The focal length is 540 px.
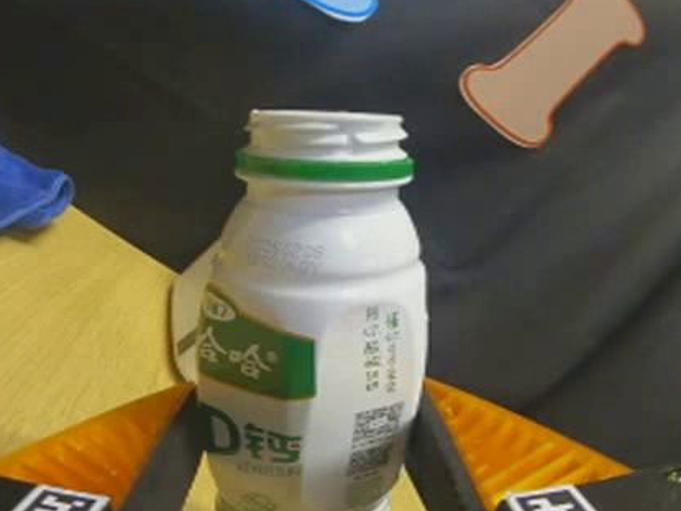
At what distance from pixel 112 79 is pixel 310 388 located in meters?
0.525

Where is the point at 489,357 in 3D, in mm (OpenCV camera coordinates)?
(182, 137, 624)

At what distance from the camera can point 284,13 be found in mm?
508

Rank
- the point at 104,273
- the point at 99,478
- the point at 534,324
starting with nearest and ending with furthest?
the point at 99,478 < the point at 104,273 < the point at 534,324

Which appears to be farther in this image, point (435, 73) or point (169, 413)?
point (435, 73)

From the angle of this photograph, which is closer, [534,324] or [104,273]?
[104,273]

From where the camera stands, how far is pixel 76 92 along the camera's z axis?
513mm

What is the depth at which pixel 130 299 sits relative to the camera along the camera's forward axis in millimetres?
436

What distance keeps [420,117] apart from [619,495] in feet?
1.667

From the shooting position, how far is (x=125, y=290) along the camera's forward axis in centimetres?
44.7

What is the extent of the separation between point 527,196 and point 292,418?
52.1 centimetres

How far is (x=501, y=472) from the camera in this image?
0.100 metres

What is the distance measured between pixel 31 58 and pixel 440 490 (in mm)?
617

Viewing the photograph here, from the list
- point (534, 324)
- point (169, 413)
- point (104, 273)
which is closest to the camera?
point (169, 413)

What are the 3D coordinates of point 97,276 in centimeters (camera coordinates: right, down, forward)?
(-20.9, 2.2, 43.6)

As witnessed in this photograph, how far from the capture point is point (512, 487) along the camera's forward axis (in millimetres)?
93

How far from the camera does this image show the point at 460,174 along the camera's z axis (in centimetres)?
56.1

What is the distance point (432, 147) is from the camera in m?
0.551

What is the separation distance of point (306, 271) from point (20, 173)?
0.458m

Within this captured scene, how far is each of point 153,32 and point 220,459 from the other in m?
0.522

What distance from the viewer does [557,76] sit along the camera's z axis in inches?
21.32

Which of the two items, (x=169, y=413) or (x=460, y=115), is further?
(x=460, y=115)

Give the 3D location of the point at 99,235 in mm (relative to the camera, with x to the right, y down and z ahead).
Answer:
(-248, -23, 520)
